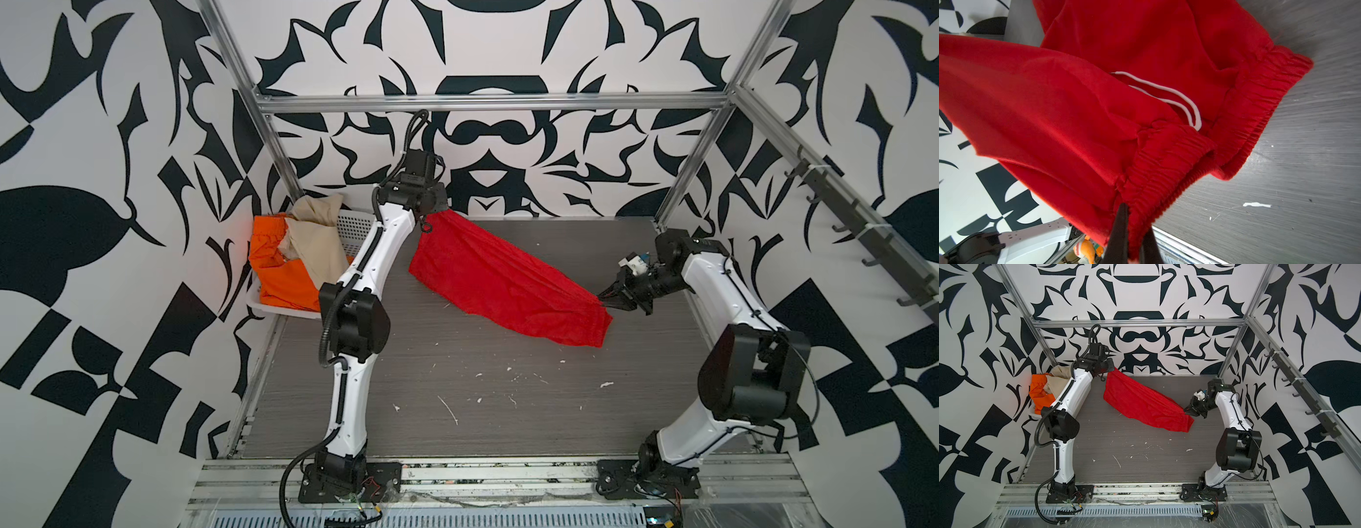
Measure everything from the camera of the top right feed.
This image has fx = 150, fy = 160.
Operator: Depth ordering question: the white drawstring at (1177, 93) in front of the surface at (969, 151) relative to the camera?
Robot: yep
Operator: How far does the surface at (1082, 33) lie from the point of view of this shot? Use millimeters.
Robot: Estimated at 257 mm.
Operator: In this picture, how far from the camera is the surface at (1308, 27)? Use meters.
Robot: I'd estimate 0.128 m.
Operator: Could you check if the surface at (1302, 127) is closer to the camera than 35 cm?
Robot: yep
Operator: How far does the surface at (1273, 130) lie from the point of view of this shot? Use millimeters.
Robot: 169 mm or so.
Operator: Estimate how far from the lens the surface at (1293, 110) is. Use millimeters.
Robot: I'd estimate 153 mm.
